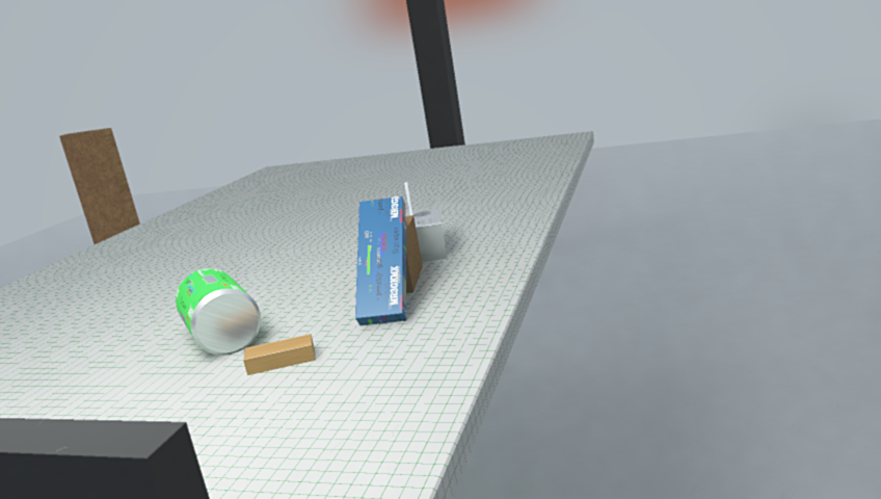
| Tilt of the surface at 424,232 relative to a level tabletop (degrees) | 89 |
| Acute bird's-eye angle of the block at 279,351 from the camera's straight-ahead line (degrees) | 82 |
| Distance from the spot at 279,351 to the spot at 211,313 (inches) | 4 |
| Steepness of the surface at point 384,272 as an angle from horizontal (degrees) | 40 |
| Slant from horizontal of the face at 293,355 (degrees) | 89 |
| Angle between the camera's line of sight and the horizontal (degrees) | 17 |
